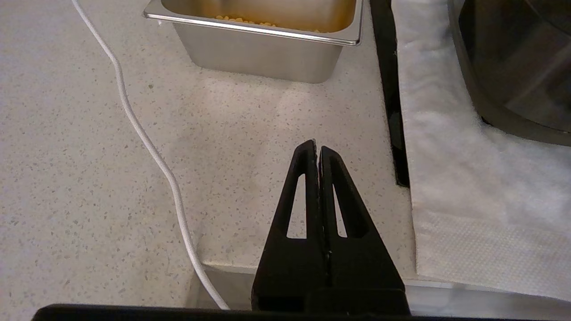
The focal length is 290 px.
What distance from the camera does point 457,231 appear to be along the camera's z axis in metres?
0.302

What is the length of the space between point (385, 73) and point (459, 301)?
1.011 ft

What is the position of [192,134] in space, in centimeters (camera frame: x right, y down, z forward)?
(-11.3, -3.5, 34.8)

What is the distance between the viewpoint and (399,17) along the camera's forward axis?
19.67 inches

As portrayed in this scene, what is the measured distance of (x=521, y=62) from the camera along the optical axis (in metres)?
0.281

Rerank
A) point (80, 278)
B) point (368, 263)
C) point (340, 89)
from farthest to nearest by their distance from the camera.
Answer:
1. point (340, 89)
2. point (80, 278)
3. point (368, 263)

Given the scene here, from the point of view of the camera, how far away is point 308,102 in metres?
0.392

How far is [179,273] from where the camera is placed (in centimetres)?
26.5

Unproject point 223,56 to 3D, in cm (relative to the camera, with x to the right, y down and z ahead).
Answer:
(-8.1, -13.9, 37.4)

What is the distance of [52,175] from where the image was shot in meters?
0.310

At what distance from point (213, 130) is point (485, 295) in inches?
13.28

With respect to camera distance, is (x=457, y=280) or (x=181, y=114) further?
(x=181, y=114)

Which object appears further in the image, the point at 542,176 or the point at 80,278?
the point at 542,176

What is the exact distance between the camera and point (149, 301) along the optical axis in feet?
0.824

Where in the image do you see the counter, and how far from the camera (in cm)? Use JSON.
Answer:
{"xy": [89, 178], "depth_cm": 31.0}

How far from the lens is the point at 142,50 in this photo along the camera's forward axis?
422 mm

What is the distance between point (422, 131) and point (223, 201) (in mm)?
260

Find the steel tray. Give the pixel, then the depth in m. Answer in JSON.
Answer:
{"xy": [262, 49], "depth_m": 0.349}

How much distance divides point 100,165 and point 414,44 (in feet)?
1.554
